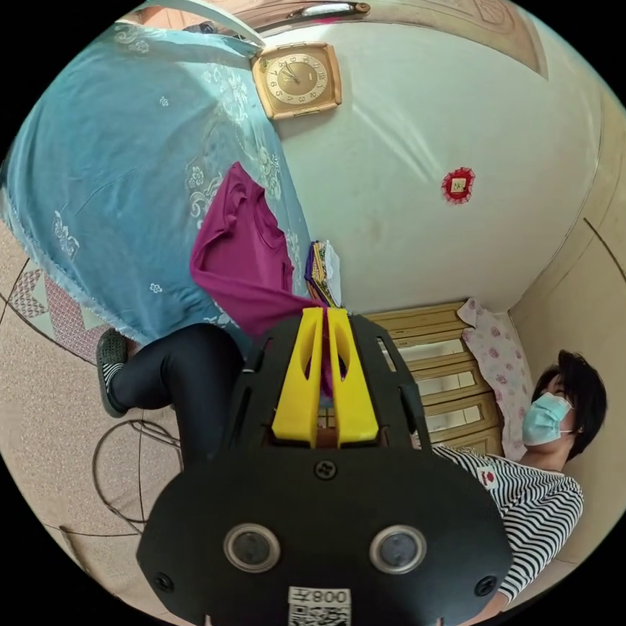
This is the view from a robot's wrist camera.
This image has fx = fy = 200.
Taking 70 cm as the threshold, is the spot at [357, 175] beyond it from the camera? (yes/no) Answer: Yes.
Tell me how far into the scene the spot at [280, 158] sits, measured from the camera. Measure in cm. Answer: 98.1 cm.
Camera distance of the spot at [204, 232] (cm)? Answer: 38.2 cm.
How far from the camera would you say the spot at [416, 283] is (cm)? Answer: 215.4 cm.
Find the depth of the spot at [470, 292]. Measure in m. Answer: 2.236 m.
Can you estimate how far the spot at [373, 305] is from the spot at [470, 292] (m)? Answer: 1.401 m.
